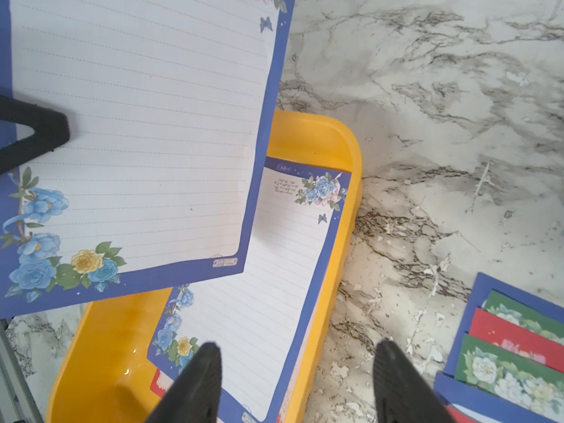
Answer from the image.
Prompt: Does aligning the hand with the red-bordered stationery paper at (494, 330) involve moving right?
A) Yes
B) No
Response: A) Yes

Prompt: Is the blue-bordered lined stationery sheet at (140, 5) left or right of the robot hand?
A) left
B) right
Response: A) left

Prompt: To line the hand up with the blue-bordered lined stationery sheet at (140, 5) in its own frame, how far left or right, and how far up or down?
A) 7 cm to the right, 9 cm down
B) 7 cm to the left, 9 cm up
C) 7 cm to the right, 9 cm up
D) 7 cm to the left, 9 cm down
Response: B) 7 cm to the left, 9 cm up

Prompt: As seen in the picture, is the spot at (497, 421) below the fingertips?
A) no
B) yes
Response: B) yes

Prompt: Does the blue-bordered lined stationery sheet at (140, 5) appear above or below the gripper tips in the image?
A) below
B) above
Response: B) above

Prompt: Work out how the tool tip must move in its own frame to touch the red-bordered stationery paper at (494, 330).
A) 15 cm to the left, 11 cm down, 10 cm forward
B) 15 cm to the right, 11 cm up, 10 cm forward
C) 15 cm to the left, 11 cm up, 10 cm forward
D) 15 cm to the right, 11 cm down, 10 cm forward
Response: D) 15 cm to the right, 11 cm down, 10 cm forward

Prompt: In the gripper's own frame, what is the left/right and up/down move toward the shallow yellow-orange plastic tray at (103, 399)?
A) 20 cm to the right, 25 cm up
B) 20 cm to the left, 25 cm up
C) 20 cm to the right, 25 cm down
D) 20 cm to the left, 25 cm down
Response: D) 20 cm to the left, 25 cm down

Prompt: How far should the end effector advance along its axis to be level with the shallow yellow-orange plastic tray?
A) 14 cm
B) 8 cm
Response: A) 14 cm

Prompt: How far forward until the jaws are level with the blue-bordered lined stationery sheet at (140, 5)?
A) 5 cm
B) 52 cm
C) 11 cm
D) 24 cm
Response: C) 11 cm

